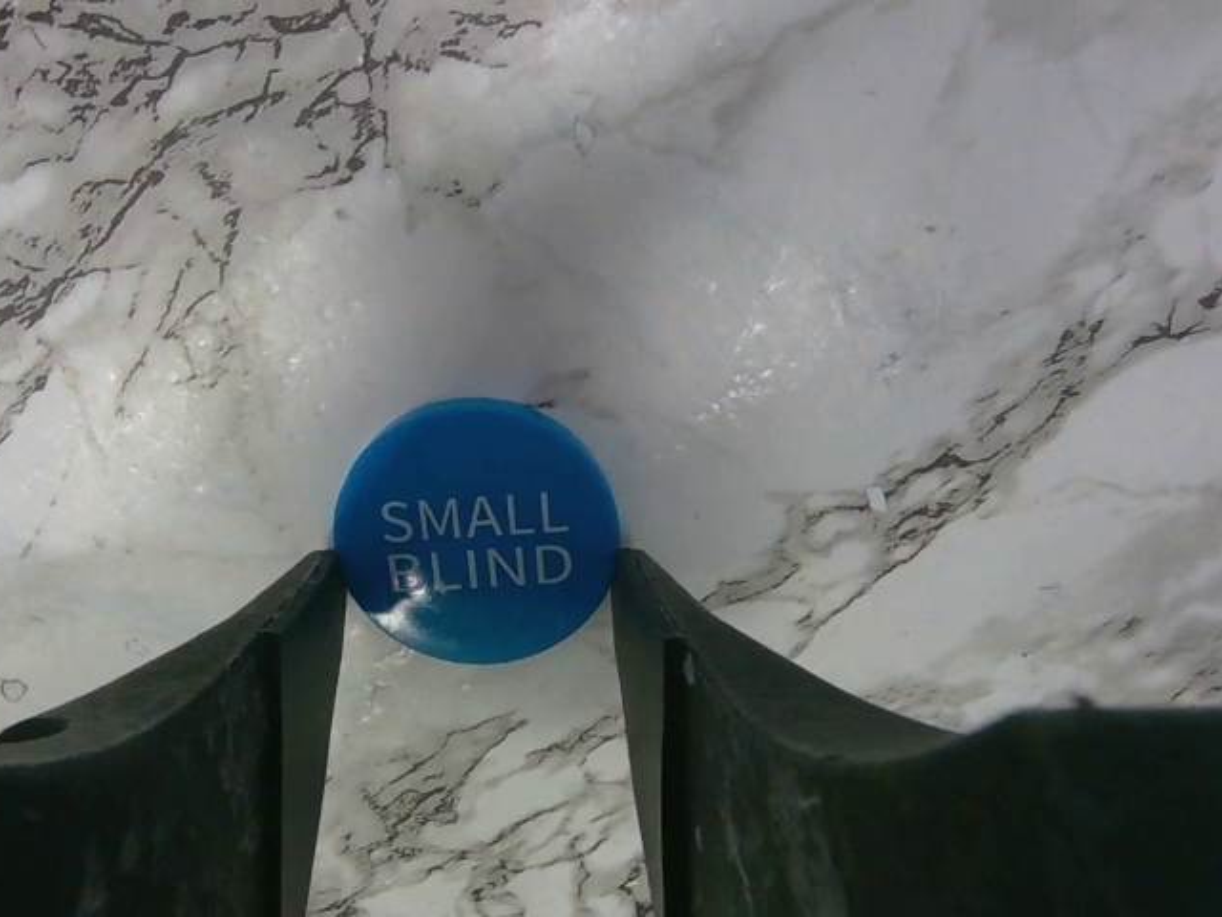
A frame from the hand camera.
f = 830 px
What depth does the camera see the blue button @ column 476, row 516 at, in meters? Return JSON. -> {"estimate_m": 0.141}
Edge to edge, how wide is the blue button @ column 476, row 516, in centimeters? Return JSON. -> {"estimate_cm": 4.9}
